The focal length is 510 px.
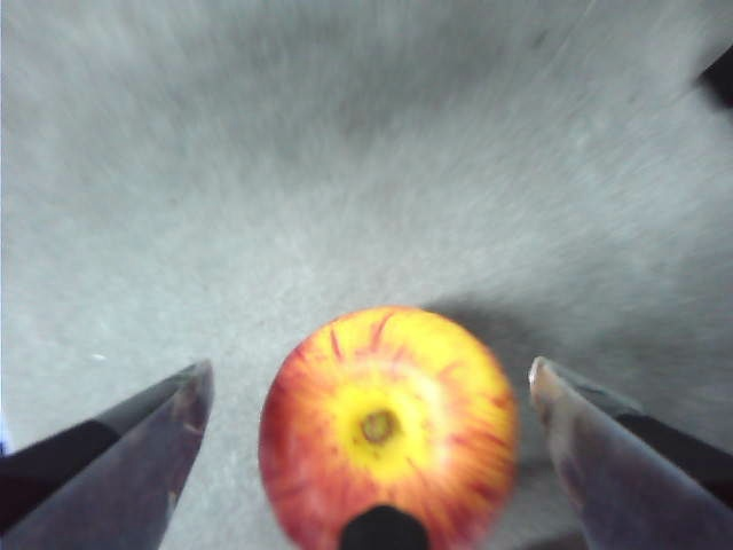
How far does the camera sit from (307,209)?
0.20 m

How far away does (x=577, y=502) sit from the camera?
0.11 m

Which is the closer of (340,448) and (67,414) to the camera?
(340,448)

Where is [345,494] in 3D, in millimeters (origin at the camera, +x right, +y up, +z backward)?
(-7, -51, -121)

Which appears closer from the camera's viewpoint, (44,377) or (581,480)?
(581,480)

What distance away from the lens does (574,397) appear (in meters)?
0.11

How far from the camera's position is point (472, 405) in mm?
120

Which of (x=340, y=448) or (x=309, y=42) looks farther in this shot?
(x=309, y=42)

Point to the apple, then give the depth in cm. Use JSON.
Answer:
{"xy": [387, 423], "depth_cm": 12.2}

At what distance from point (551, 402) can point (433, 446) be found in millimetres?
30

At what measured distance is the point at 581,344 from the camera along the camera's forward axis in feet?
0.60

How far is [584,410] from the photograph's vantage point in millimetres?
108

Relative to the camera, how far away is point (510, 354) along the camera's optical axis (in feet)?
0.60

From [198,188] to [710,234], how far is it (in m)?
0.19

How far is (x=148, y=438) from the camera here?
0.10 meters

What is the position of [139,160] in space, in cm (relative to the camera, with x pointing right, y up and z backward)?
(-9.3, 4.4, -20.4)

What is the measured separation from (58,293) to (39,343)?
2.0 cm

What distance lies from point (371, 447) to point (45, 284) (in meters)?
0.15
